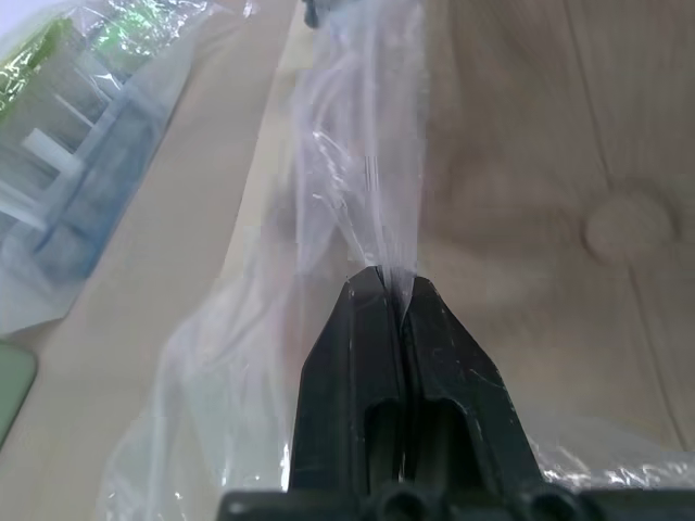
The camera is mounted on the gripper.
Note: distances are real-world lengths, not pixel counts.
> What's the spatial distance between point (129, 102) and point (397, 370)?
I get 15.5in.
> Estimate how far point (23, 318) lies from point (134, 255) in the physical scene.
Looks like 3.1in.
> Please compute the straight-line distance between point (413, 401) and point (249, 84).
I get 14.6in.
